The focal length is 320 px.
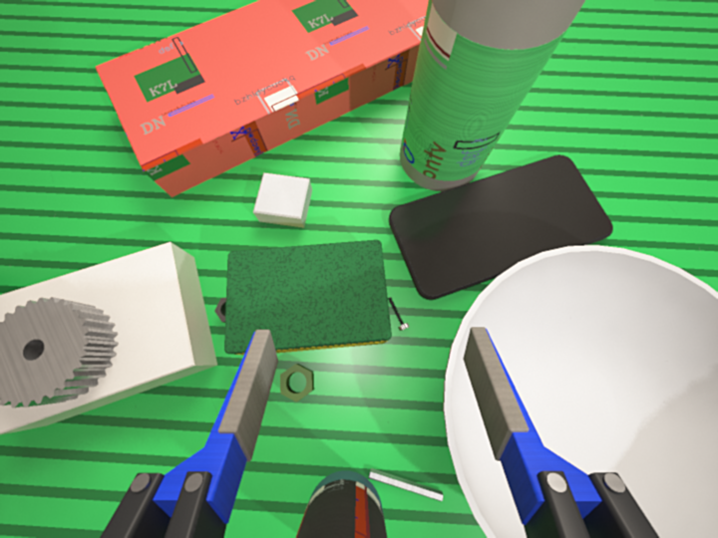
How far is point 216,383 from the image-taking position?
202mm

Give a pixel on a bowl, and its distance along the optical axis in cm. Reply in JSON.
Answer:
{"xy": [598, 383], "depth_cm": 19.8}

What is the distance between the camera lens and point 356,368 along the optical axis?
8.06 inches

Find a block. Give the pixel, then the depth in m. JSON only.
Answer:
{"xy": [283, 200], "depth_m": 0.221}

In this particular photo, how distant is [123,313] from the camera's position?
184 mm

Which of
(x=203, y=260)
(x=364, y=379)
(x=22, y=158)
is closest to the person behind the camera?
(x=364, y=379)

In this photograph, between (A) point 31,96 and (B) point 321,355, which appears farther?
(A) point 31,96

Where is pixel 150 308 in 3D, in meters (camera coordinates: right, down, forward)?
(-0.122, 0.023, 0.184)

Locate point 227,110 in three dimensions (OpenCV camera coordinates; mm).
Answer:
(-92, -112, 221)

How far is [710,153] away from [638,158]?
59mm

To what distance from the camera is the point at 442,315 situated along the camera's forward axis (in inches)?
8.45

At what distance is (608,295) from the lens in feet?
0.633

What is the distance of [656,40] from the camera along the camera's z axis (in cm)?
28.6

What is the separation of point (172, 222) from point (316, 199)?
4.27 inches

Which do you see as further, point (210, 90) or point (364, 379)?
point (210, 90)

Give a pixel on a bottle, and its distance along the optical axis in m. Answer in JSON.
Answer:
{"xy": [474, 81], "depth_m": 0.149}

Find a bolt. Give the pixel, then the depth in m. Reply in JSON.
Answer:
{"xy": [397, 314], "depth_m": 0.210}

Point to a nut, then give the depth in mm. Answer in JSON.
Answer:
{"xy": [286, 385], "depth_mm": 194}

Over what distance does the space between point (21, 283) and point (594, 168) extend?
1.418 ft

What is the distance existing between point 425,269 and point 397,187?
0.231 feet

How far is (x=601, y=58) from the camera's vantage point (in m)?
0.280

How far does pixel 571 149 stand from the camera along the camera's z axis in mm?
253

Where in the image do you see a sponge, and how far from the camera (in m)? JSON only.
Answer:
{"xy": [307, 297], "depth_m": 0.180}
